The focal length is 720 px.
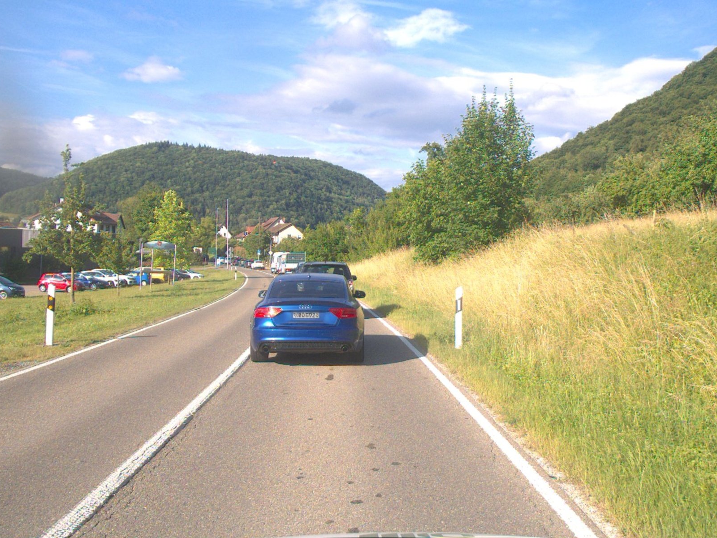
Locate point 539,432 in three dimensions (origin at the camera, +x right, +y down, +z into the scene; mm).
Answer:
(1699, 1461, 6750)

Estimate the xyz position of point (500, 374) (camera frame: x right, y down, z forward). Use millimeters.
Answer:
(1891, 1342, 9616)

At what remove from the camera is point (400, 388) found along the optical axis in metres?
9.23

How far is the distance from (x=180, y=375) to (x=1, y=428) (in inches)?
138

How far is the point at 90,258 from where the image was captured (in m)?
36.6

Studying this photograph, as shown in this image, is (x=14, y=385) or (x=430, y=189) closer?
(x=14, y=385)

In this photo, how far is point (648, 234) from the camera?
19.4 meters

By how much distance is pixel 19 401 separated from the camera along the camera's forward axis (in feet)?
26.7

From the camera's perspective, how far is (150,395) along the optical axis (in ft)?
28.4

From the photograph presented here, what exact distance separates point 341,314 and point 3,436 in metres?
5.21

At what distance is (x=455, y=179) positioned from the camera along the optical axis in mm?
33620

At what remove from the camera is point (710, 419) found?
618cm

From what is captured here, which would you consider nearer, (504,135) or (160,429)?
(160,429)

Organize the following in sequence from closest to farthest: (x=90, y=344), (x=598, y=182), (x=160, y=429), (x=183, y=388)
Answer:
(x=160, y=429) < (x=183, y=388) < (x=90, y=344) < (x=598, y=182)

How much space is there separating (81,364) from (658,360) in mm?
8240

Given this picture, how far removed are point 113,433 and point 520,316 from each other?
8944 millimetres

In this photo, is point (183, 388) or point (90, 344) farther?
point (90, 344)

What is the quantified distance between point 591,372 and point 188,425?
16.0 feet

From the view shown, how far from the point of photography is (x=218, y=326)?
58.7ft

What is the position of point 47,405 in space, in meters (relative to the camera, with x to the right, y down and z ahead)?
(-3.40, 1.43, 8.02)

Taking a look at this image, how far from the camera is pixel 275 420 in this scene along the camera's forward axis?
731cm

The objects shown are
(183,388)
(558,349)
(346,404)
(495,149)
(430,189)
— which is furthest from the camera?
(430,189)

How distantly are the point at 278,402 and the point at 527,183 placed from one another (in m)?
27.5
